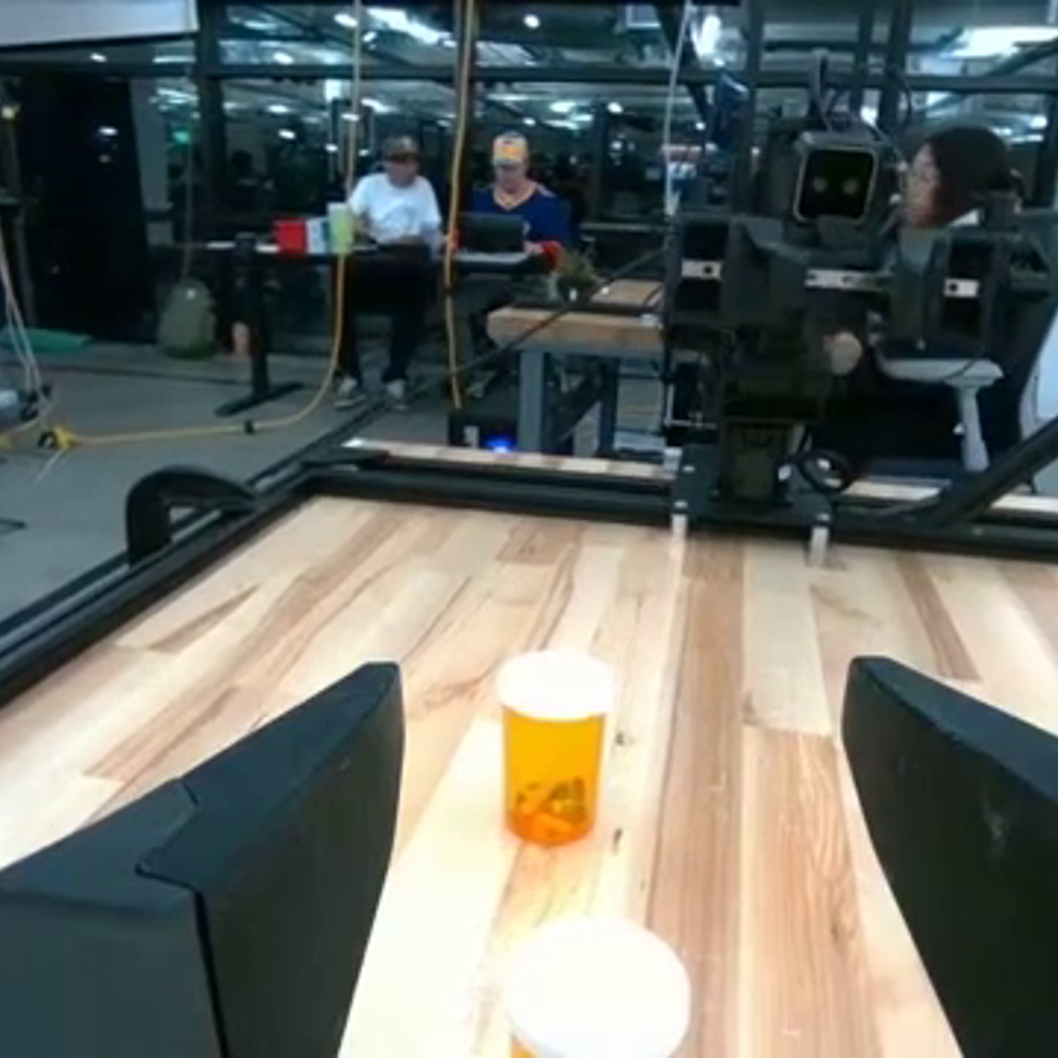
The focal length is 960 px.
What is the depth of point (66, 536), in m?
3.055
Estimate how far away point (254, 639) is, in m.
0.546
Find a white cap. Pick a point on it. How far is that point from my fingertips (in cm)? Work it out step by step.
Where the fingertips would meet: at (636, 706), depth ≈ 11.0 cm
White cap: at (595, 985), depth ≈ 23.0 cm
Forward = object depth - fingertip depth = 23.0 - 11.0 = 12.0 cm
Right of the fingertips ≈ 0.1 cm
Down from the fingertips ≈ 8.9 cm
Distance = √(forward² + right² + down²) = √(12.0² + 0.1² + 8.9²) = 14.9 cm
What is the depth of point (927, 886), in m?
0.087
